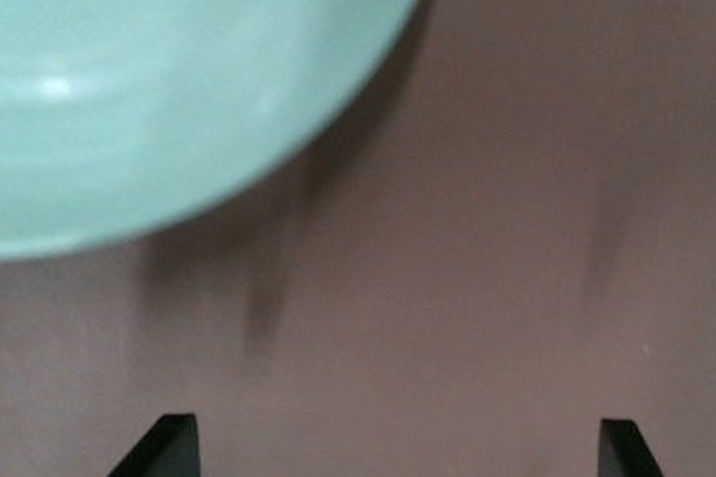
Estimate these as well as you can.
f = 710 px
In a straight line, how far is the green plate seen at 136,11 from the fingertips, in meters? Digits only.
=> 0.12
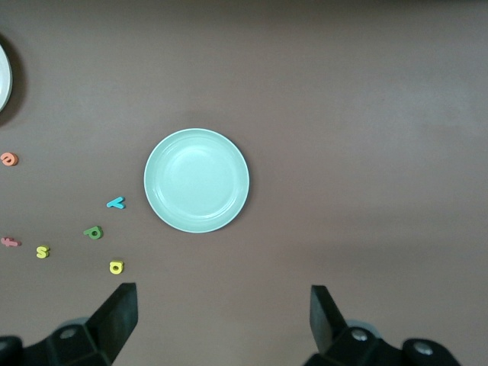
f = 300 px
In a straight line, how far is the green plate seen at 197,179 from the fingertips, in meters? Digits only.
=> 0.42
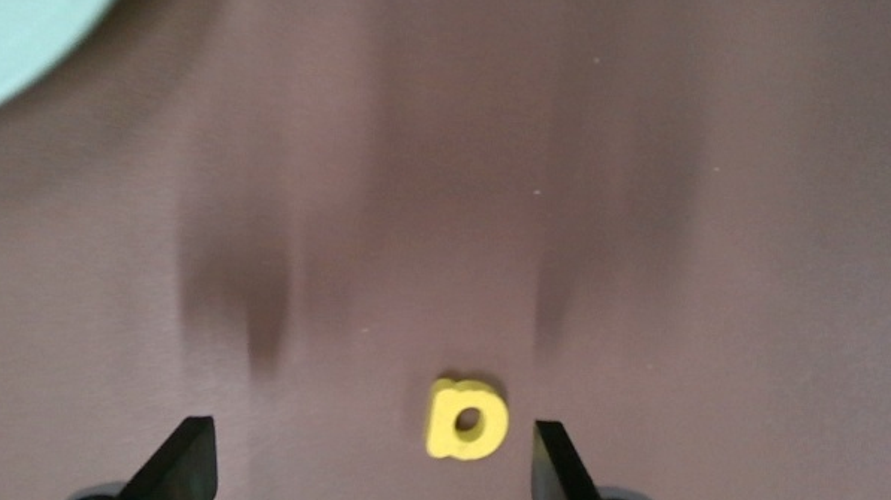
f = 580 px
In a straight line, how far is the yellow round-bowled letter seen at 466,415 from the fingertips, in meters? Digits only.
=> 0.04
